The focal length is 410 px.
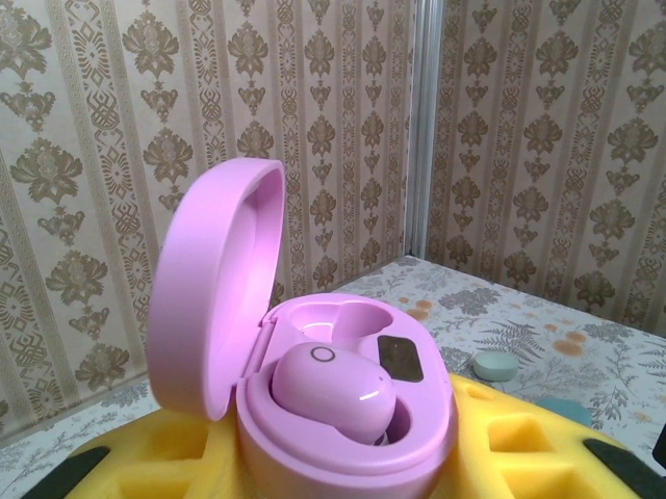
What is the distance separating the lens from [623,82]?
2.104 feet

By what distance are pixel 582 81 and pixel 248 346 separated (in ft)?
2.625

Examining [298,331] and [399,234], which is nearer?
[298,331]

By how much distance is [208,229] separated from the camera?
52 millimetres

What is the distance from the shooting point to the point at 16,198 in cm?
44.5

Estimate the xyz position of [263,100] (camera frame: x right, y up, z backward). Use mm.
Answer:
(-114, 234, -632)

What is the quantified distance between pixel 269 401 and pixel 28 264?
535 mm

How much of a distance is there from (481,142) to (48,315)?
0.798 metres

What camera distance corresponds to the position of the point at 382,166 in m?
0.877

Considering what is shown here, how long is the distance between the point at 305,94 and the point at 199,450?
687mm

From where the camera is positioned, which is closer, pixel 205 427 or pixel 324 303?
pixel 205 427

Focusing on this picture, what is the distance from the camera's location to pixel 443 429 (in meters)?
0.064

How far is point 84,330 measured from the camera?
0.531 m

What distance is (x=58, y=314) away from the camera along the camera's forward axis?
0.504m

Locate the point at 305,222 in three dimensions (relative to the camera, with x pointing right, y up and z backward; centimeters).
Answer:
(-5.8, 5.1, -76.1)

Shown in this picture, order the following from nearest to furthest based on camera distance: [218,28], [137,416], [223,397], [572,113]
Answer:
[223,397] < [137,416] < [218,28] < [572,113]

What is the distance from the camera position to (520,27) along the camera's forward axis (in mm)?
724

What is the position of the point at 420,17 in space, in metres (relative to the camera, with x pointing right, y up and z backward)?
(0.173, 0.478, -0.825)

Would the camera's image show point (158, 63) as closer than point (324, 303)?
No

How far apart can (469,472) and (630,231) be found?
799 mm

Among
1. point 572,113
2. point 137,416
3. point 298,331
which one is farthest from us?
point 572,113

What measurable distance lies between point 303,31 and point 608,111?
519mm

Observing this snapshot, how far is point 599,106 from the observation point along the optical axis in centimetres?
67.2
